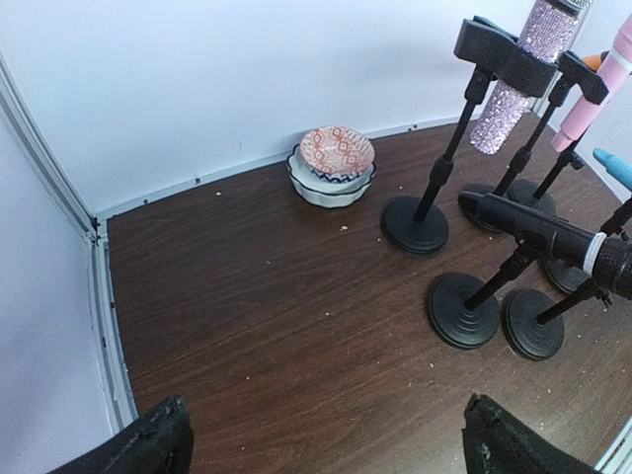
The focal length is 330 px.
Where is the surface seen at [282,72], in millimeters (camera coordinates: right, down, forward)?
(-66, -276, 474)

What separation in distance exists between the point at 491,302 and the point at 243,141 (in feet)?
1.566

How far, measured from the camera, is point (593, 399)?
1.191ft

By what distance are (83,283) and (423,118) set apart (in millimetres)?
753

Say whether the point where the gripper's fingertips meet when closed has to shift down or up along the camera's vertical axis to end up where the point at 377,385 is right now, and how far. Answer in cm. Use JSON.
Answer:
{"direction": "down", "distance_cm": 11.5}

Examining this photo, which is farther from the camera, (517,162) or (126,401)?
(517,162)

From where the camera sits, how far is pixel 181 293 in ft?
1.395

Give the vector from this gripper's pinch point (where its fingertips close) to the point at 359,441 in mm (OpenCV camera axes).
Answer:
(39, 172, 246)

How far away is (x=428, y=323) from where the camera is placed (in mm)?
428

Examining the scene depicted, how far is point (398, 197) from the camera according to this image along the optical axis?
53.0 cm

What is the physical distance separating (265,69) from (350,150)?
0.196 m

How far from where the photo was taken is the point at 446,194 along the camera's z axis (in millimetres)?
564

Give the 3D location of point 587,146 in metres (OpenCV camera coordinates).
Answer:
(0.760, -0.292, 0.729)

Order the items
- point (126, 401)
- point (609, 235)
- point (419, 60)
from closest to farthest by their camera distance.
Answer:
point (126, 401) → point (609, 235) → point (419, 60)

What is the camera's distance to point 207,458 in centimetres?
31.3

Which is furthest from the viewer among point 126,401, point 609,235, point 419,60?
point 419,60

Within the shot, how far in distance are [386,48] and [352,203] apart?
28.8cm

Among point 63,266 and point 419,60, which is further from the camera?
point 419,60

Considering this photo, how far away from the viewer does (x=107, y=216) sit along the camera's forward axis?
500 millimetres

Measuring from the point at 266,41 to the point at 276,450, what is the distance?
538 mm

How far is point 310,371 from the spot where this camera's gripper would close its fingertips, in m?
0.306

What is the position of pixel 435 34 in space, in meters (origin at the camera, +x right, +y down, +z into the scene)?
(0.209, -0.401, 0.516)

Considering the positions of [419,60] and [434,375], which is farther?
[419,60]

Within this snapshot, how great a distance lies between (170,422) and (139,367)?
35.7 centimetres

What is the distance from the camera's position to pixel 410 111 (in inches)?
26.08

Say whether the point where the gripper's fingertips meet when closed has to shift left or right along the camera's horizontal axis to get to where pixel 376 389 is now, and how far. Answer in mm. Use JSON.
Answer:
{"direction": "right", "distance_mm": 62}

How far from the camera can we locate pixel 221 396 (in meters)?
0.357
